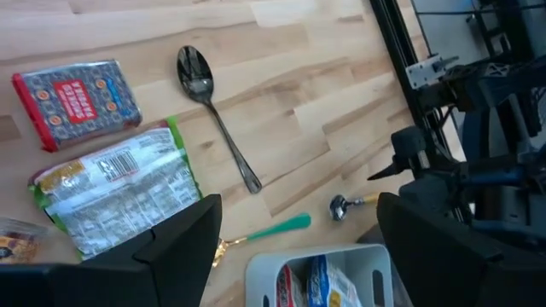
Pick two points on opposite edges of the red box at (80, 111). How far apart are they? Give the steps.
Physical size ≈ 6.5 cm
Edges: (67, 67), (89, 138)
Size in pixels = √((89 − 67)² + (138 − 67)²) = 74 px
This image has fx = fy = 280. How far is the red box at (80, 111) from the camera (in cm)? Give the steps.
Depth = focal length × physical size / size in pixels = 280 × 6.5 / 74 = 24.6 cm
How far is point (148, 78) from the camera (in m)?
0.321
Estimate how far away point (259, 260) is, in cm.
34.3
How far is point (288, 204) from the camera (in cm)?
40.5
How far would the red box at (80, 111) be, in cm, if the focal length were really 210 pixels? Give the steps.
Depth = focal length × physical size / size in pixels = 210 × 6.5 / 74 = 18.4 cm
